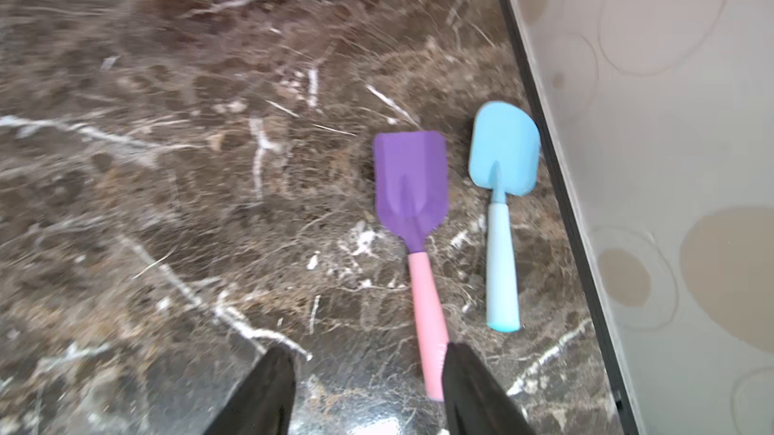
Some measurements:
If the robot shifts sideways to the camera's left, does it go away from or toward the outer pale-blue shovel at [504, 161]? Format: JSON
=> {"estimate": "away from"}
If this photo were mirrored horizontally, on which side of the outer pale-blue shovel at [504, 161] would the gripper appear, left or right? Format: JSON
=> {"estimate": "right"}
